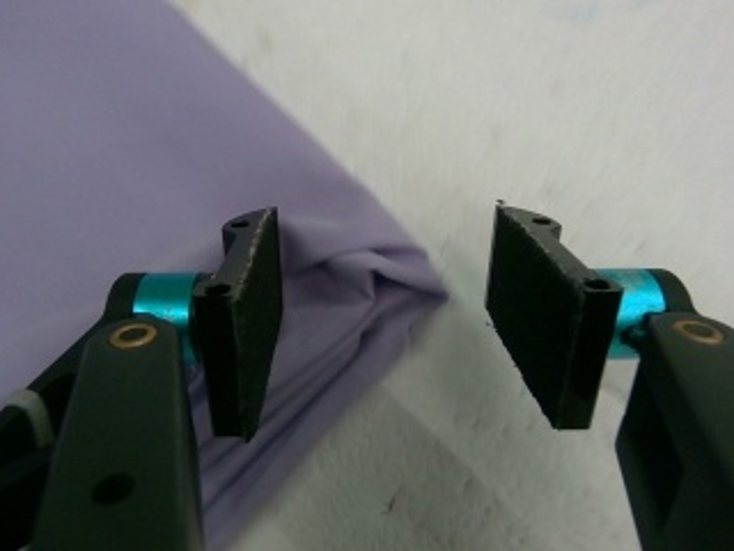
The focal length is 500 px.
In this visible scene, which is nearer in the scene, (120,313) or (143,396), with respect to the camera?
(143,396)

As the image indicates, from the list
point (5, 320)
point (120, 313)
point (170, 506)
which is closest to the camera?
point (170, 506)

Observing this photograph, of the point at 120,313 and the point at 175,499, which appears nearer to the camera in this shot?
the point at 175,499

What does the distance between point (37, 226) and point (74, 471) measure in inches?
4.65

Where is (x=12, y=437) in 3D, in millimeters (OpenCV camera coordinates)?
(-47, 22, 64)

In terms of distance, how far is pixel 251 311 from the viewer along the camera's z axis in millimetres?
85

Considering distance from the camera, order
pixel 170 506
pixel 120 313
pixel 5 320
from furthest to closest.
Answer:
1. pixel 5 320
2. pixel 120 313
3. pixel 170 506

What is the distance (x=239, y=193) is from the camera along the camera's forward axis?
150mm

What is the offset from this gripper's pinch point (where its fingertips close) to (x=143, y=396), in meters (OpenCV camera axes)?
(-0.031, 0.008, -0.054)

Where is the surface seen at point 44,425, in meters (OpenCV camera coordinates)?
(-0.046, 0.021, 0.068)

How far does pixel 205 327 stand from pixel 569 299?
57 millimetres

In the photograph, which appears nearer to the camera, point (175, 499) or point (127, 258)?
point (175, 499)

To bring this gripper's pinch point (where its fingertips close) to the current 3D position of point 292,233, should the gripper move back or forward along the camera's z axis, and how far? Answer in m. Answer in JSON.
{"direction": "forward", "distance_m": 0.024}

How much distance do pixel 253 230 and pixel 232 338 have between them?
0.029m

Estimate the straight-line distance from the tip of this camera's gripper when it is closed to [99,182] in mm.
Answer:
96

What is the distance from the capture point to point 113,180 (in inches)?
5.72

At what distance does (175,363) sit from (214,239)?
84 millimetres

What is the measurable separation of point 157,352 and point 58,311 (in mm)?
88

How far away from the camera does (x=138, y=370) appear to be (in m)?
0.063

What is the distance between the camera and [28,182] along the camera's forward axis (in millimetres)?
145

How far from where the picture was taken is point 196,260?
141mm

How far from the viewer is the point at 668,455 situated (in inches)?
2.61

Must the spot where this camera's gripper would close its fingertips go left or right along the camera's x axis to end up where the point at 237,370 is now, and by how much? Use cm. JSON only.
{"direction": "left", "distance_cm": 2.5}

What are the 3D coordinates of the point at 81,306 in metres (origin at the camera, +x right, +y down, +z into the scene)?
(-0.079, 0.009, 0.135)

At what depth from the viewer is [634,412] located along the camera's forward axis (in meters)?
0.078

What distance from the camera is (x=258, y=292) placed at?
0.091 m
